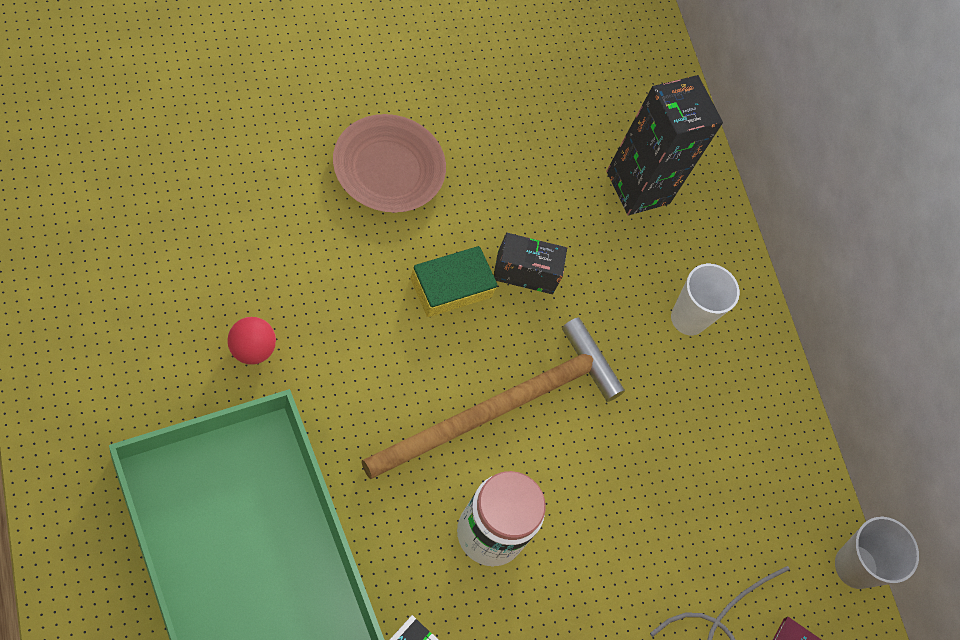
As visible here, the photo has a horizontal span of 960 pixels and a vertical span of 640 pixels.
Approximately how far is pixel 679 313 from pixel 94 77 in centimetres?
81.4

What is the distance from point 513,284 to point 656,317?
7.61 inches

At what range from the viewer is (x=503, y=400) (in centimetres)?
157.3

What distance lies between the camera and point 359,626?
4.757 ft

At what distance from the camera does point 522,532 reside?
140.6 cm

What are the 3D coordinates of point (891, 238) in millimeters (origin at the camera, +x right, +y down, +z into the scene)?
(552, -109, 1740)

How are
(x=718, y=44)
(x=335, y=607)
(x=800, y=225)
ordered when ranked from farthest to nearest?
1. (x=718, y=44)
2. (x=800, y=225)
3. (x=335, y=607)

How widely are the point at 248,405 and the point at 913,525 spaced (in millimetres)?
932

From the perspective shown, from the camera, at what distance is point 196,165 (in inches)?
65.13

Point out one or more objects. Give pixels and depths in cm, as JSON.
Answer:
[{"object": "box", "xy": [530, 263], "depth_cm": 162.7}, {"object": "hammer", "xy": [506, 401], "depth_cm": 157.4}]

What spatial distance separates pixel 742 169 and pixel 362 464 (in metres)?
0.912

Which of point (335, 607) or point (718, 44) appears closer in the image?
point (335, 607)

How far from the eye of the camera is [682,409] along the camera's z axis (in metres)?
1.644

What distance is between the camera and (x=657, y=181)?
1.678 meters

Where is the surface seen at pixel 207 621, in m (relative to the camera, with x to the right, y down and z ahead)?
(-0.298, 0.330, 1.421)

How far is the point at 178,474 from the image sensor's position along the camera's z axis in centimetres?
148.2

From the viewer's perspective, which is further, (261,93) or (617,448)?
(261,93)

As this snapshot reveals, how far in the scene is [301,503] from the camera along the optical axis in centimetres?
149.5
